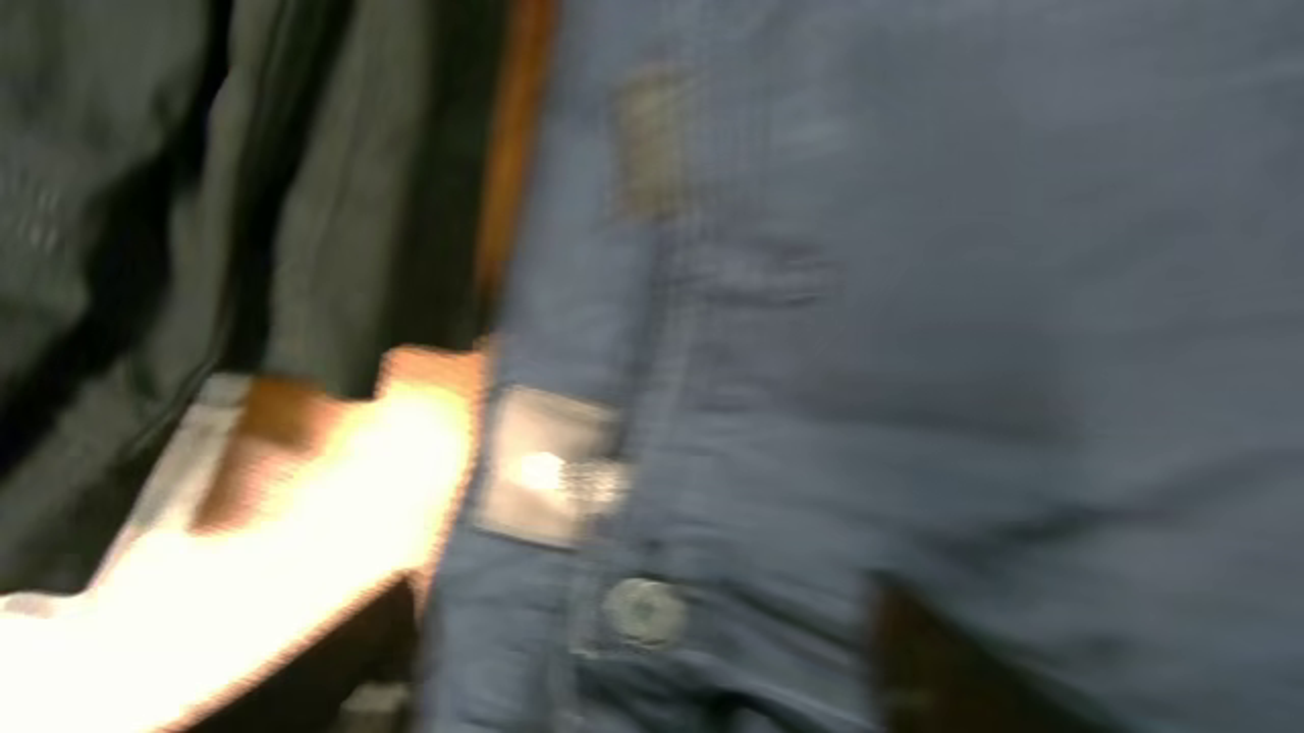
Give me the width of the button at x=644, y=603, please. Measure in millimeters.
I'd put it at 23 mm.
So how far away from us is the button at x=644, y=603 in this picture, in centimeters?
About 19.4 cm.
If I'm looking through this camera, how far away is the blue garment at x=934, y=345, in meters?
Somewhere near 0.186 m.
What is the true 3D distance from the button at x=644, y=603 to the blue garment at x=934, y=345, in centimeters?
Roughly 11.2 cm in a straight line.
